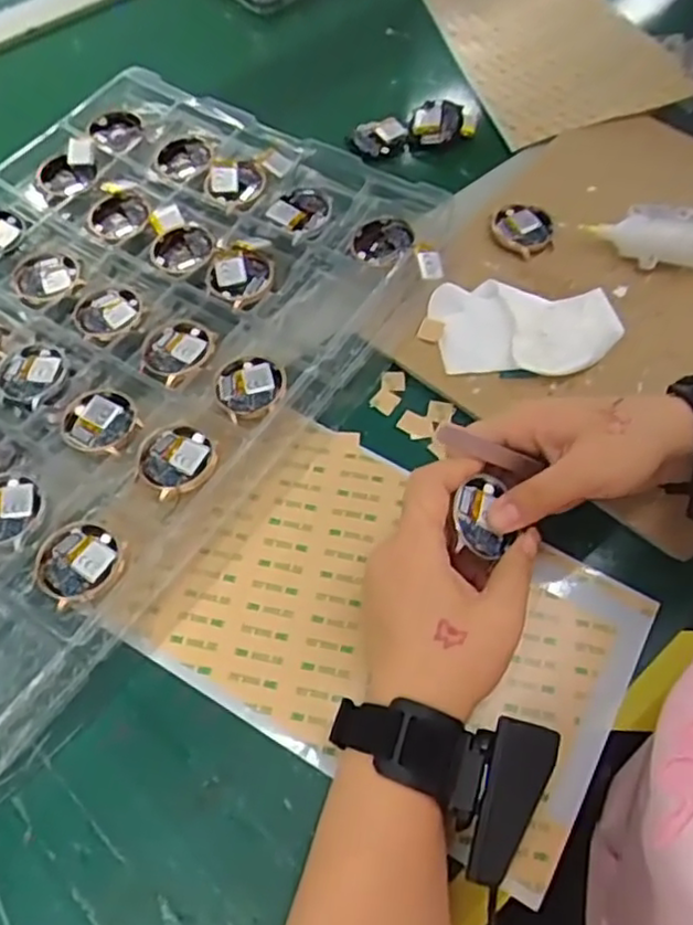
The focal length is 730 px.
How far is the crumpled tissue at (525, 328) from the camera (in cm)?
47.5
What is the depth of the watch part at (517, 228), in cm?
52.2
